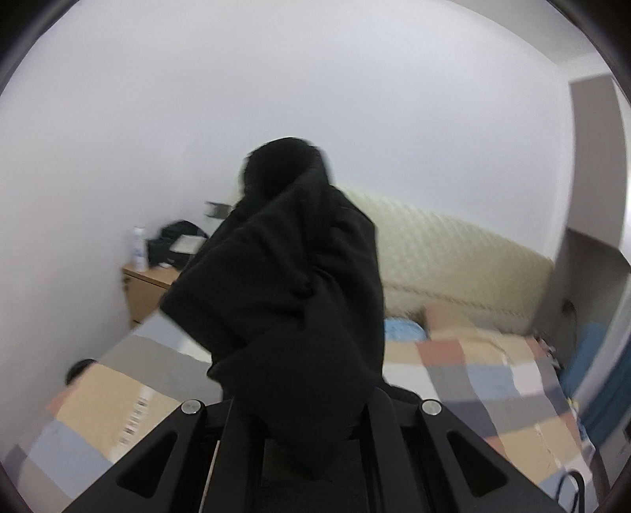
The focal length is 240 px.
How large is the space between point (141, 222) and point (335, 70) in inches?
48.27

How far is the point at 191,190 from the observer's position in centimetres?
118.3

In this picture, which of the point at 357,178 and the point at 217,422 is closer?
the point at 217,422

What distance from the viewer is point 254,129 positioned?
1.013 metres

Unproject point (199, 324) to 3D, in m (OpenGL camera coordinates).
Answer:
(-0.037, -0.016, -0.072)

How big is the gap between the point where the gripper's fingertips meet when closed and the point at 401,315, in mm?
1042

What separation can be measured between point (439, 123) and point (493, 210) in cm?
50.6

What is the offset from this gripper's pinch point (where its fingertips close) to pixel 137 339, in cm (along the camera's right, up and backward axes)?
(-54.2, -16.3, -45.9)

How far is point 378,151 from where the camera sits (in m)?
0.963

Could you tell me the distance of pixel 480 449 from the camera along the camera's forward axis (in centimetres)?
4.3

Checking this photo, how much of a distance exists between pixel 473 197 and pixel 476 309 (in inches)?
21.65

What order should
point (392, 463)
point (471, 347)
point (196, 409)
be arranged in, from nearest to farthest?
point (392, 463), point (196, 409), point (471, 347)

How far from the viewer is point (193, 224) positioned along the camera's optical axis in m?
1.251

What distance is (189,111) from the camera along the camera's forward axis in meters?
1.009

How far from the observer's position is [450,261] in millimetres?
971

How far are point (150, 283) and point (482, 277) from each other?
5.054 ft

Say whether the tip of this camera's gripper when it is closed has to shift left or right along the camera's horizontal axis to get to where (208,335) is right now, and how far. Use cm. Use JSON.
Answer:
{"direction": "left", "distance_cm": 3.4}

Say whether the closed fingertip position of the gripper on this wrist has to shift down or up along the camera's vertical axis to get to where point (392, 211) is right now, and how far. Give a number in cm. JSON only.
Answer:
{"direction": "up", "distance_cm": 31.2}

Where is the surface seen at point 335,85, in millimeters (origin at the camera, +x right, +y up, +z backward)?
(107, 894, -880)

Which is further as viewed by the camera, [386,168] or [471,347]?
[386,168]

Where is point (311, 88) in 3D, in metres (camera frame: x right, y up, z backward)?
(-0.002, 0.892, -0.900)

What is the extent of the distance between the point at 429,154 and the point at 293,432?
1185mm

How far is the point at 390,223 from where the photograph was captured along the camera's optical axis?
0.987 metres

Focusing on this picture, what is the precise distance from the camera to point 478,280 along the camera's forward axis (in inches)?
37.79

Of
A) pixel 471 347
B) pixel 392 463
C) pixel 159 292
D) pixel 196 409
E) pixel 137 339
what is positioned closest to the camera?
pixel 392 463

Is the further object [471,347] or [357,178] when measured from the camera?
[357,178]

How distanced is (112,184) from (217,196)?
1.869 ft
